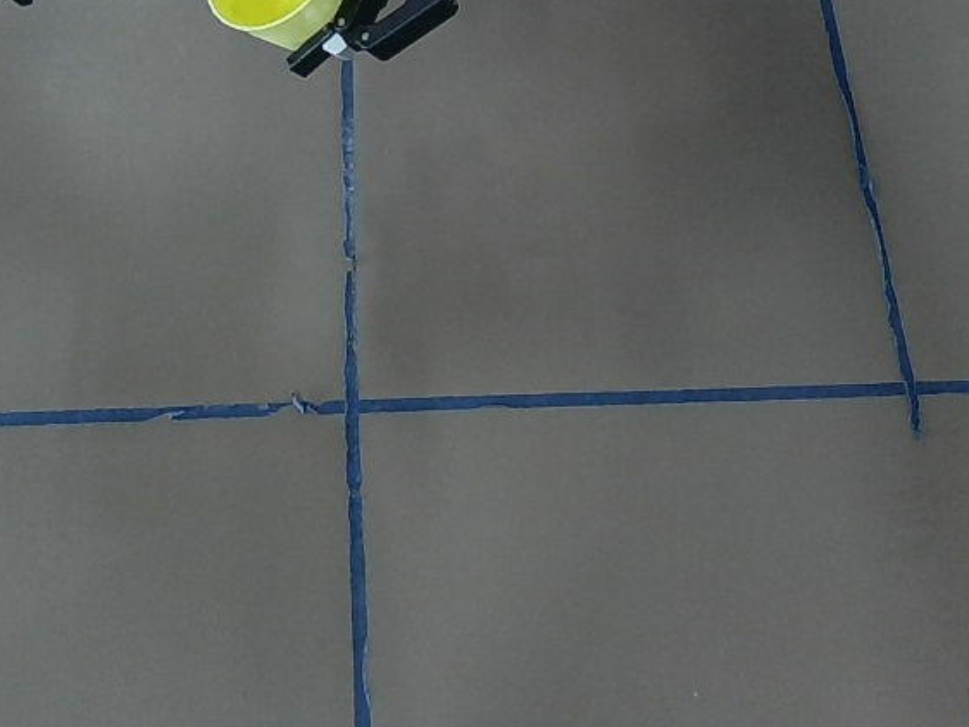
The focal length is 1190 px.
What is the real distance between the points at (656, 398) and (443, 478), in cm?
16.3
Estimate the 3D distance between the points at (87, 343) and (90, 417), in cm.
5.7
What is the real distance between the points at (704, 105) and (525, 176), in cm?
16.2
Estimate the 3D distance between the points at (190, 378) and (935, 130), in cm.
61.2
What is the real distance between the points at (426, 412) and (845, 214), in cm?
36.1
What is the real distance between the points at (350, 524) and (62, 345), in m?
0.242
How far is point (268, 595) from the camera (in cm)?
78.1
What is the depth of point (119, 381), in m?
0.837
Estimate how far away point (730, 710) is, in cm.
76.0
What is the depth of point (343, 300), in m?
0.866
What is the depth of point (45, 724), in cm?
74.4
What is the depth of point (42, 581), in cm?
77.8
